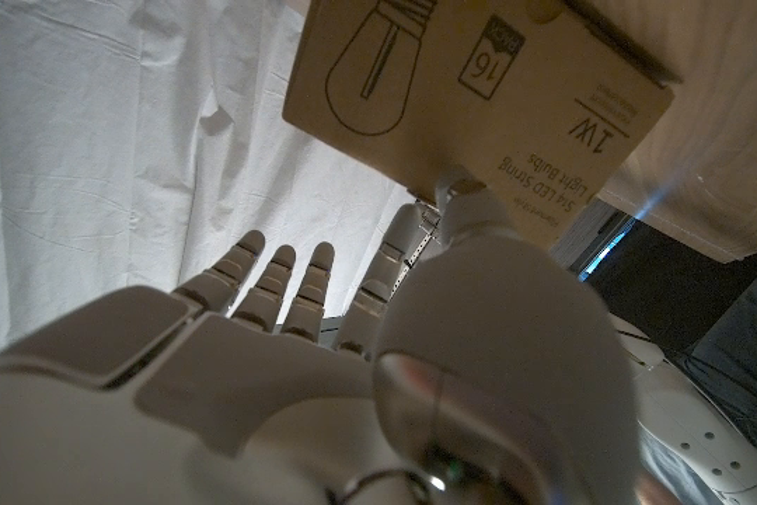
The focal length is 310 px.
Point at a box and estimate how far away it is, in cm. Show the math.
Position in the image: (461, 84)
Opposite edges: (306, 22), (630, 152)
Apparent span = sqrt((630 - 306)**2 + (152 - 22)**2) = 349 px
Actual span ~ 15.0 cm
Depth = focal length * actual span / apparent span = 310 * 15.0 / 349 = 13.3 cm
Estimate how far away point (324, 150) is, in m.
0.840
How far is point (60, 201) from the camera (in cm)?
58.8
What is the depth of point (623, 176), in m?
0.357
